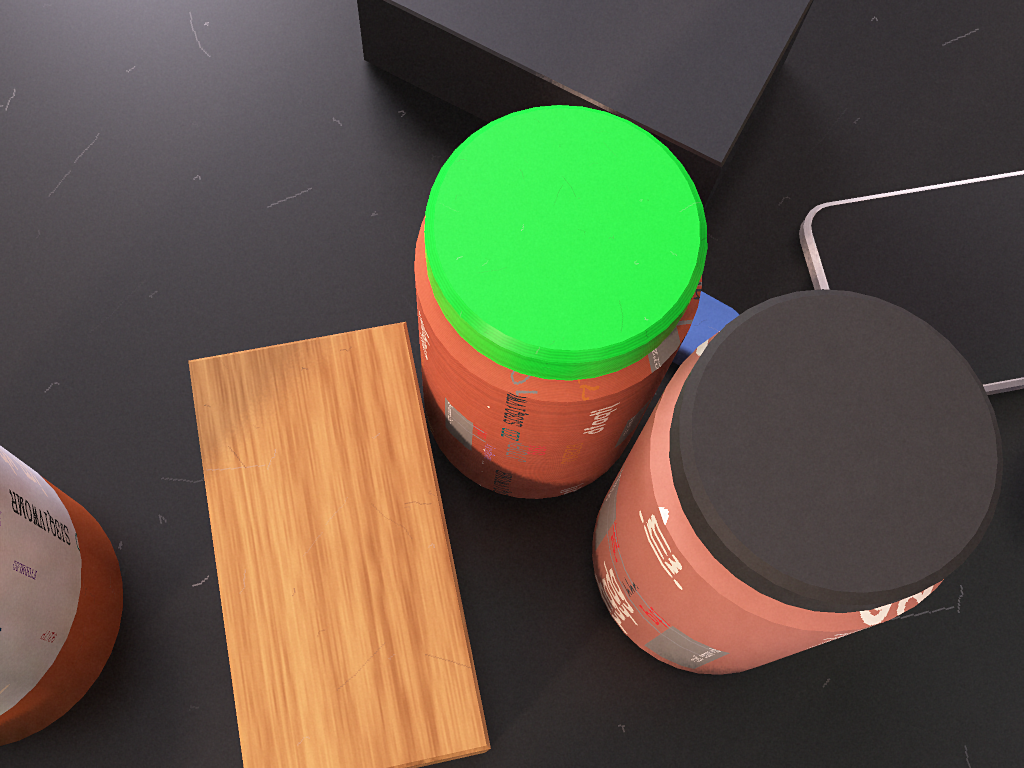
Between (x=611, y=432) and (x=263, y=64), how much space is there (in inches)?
7.42

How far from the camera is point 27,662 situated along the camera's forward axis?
0.898 feet

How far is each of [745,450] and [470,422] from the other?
88mm

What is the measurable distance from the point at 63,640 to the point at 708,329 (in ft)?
0.65

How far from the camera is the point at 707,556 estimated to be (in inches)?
9.13

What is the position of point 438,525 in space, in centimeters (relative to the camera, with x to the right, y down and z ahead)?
(-1.8, 3.5, 29.1)

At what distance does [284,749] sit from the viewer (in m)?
0.27

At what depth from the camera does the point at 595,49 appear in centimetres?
35.2

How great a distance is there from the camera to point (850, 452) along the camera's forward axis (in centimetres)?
22.2

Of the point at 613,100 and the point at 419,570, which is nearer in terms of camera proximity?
the point at 419,570

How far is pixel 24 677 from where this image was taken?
27.7cm

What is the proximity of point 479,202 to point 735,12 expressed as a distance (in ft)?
0.51

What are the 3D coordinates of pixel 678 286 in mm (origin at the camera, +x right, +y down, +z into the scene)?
(34, -20, 242)

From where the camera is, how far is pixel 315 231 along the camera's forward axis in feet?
1.22

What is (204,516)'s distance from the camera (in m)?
0.34

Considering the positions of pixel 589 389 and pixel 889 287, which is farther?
pixel 889 287

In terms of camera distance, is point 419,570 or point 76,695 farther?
point 76,695

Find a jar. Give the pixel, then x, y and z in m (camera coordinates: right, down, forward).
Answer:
(553,294), at (0.009, -0.018, 0.240)
